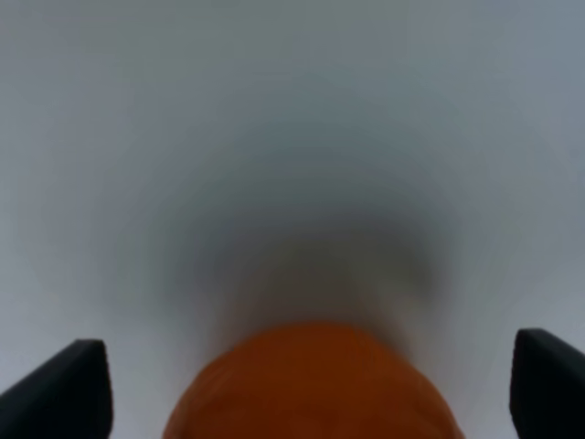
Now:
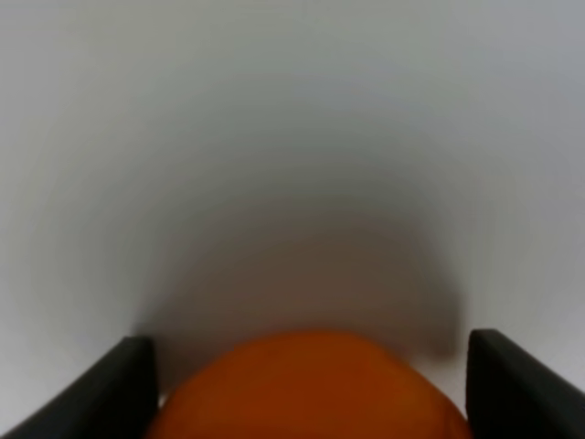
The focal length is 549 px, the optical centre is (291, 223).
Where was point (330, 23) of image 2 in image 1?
[345, 108]
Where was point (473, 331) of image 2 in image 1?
on the gripper
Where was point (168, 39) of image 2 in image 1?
[222, 121]
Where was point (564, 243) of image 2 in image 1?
[543, 283]
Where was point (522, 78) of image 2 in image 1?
[499, 149]
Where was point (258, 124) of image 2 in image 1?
[288, 184]
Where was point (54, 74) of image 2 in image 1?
[135, 147]
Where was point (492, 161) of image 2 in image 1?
[478, 214]
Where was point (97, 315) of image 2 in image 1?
[156, 337]
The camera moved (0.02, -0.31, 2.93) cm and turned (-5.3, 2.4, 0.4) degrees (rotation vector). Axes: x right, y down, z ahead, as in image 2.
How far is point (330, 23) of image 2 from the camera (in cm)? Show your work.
In image 1: (345, 108)
Lens distortion: small
Corrected for the turn = (345, 108) rotated by (5.3, -2.4, -0.4) degrees = (322, 54)
Parallax in y = 54 − 23 = 31 px
Pixels from centre = 54 − 223 = -169 px
Depth = (focal length × move down − pixels from centre × move ahead) / parallax = (549 × (-0.31) − (-169) × 2.93) / 31 = (-170.19 − (-495.17)) / 31 = 324.98 / 31 = 10.5 cm
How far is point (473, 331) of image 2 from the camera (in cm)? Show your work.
In image 1: it moves with the camera, so can't triangulate
Estimated depth ≈ 11.6 cm
